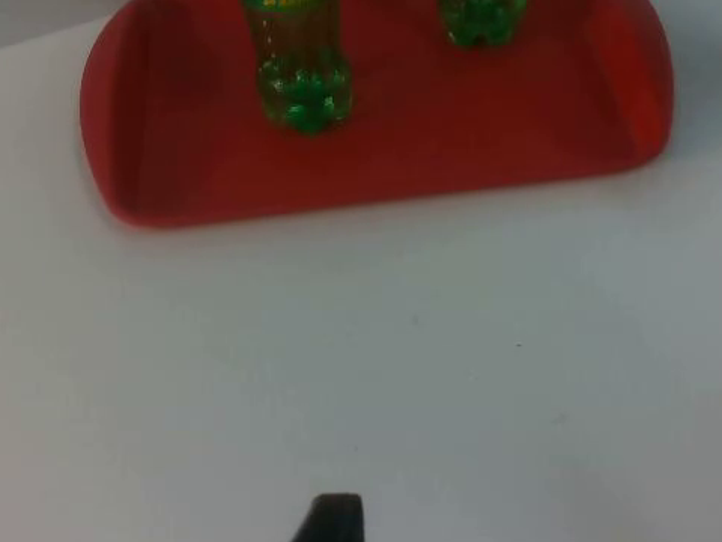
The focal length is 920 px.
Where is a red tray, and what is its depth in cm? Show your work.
Position in the image: (570, 101)
Edges: (82, 118), (667, 47)
Size in the image = √((667 - 82)² + (118 - 47)²) = 589 px
True size ≈ 38.2 cm
Distance from the camera = focal length × true size / size in the image = 920 × 38.2 / 589 = 59.7 cm
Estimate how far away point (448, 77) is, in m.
0.64
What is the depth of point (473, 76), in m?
0.64
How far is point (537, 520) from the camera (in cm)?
43.1
